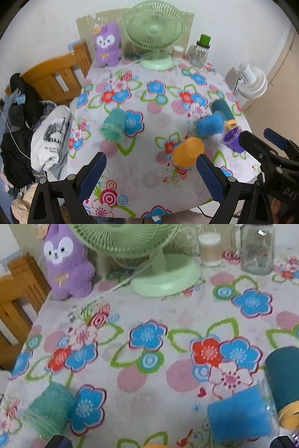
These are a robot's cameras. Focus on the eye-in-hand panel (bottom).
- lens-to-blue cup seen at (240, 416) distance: 29 cm
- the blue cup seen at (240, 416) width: 7 cm
